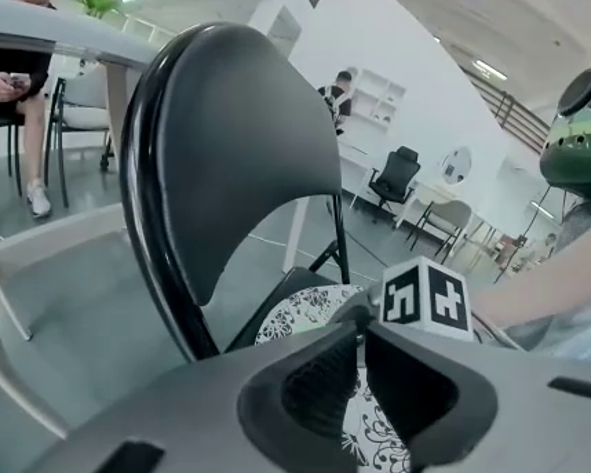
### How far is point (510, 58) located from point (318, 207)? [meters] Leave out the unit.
5.91

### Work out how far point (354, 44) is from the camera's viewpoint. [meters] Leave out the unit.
2.18

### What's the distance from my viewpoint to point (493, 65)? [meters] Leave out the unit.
2.42

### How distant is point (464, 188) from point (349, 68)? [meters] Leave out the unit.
2.48

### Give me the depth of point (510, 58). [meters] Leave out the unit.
2.12

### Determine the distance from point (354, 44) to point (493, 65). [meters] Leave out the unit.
3.83

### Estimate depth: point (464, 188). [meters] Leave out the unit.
2.36

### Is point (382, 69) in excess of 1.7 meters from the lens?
Yes.

